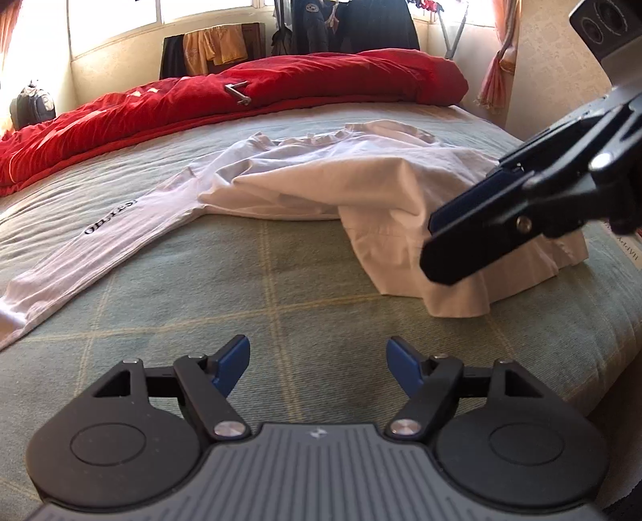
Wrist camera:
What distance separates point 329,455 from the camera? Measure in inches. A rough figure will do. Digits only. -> 2
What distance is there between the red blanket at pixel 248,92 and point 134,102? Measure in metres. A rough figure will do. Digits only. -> 0.35
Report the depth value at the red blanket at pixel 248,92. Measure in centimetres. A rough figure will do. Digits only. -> 69
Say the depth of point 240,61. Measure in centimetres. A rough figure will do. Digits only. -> 141
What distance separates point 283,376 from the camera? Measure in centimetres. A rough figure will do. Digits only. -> 18
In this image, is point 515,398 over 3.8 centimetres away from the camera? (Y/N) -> Y
